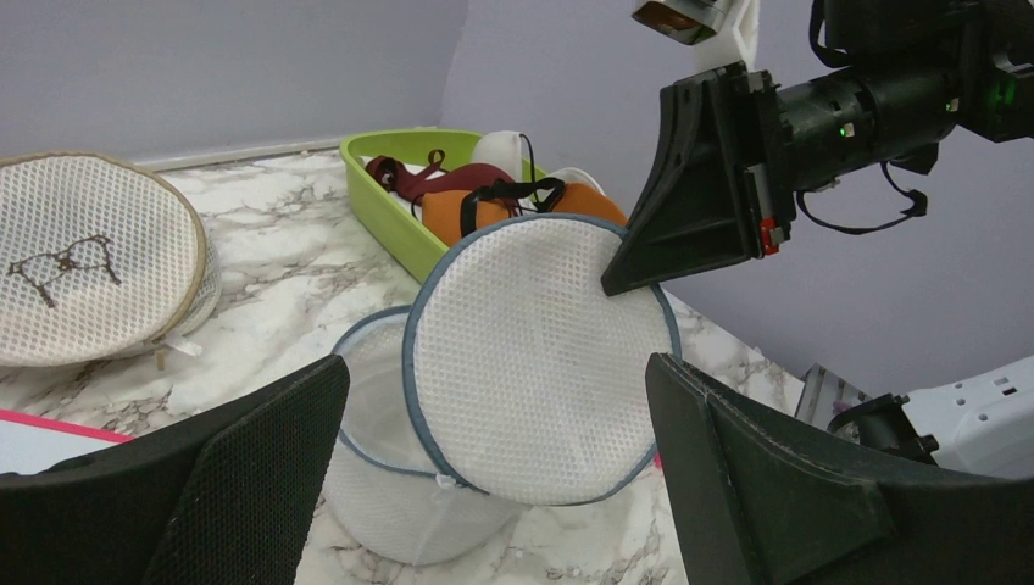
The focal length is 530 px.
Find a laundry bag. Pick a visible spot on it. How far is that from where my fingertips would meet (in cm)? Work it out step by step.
Where the fingertips would meet: pixel (496, 365), depth ≈ 14.9 cm
Laundry bag: pixel (496, 425), depth ≈ 27.1 cm
Ahead = object depth - fingertip depth = 27.1 - 14.9 = 12.2 cm
Right of the fingertips ≈ -0.6 cm
Down from the fingertips ≈ 4.6 cm
Distance = √(ahead² + right² + down²) = √(12.2² + (-0.6)² + 4.6²) = 13.1 cm
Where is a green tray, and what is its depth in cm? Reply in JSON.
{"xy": [396, 228], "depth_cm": 56.3}
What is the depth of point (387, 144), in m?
0.679
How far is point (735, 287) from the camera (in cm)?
77.2
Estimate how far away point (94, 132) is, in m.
0.545
